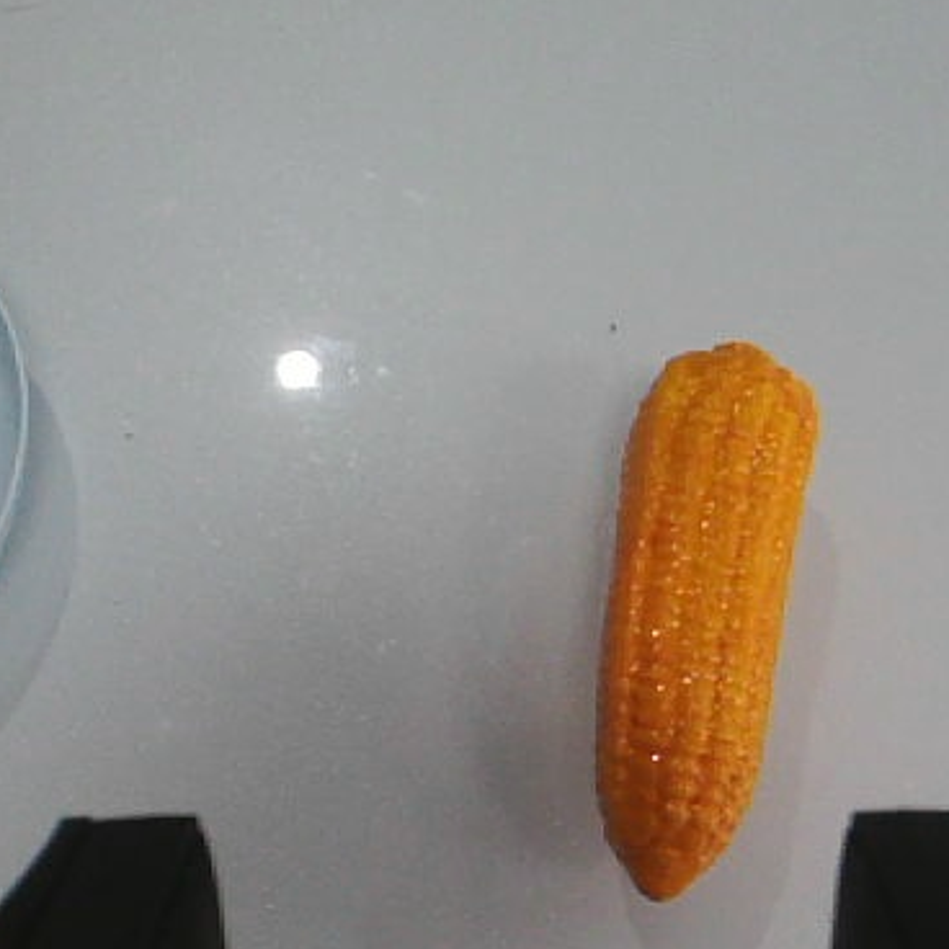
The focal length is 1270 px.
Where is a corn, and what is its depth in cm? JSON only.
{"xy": [720, 450], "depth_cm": 30.4}
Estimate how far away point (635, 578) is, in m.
0.298
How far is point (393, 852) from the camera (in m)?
0.311
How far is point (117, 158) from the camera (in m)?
0.393
